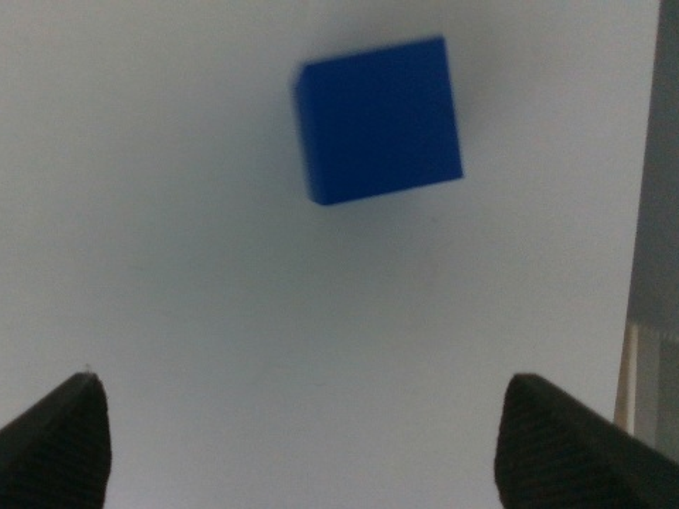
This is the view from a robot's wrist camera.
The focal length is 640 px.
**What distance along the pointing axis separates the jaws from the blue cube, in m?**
0.104 meters

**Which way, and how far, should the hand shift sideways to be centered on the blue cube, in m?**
right: 0.026 meters

